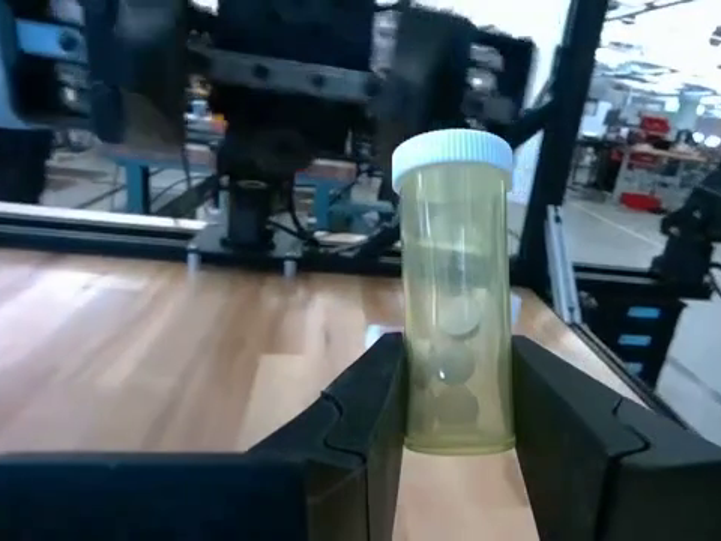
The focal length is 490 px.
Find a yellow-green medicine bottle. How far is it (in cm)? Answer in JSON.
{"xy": [452, 286], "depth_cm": 9.5}
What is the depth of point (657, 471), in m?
0.052
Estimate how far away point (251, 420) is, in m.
0.316
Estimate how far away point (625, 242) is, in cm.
381.8
